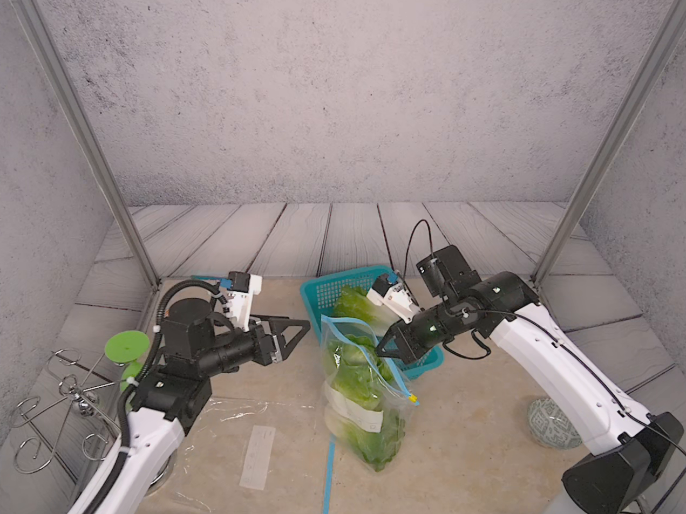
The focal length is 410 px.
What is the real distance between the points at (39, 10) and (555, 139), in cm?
109.5
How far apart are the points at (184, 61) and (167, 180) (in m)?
0.290
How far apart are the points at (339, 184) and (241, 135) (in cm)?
26.4
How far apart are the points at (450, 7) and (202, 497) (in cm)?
106.4
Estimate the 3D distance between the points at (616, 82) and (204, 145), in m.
0.907
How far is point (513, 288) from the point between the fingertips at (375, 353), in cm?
27.6
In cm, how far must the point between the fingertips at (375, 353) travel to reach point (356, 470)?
29.8
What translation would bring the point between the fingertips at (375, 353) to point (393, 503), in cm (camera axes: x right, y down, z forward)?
4.8, 31.5, 9.2
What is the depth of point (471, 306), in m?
0.524
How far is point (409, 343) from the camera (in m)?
0.639
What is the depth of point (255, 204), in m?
1.081
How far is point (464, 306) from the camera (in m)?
0.535
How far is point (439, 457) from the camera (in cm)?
88.7
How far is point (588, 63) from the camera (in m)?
0.832
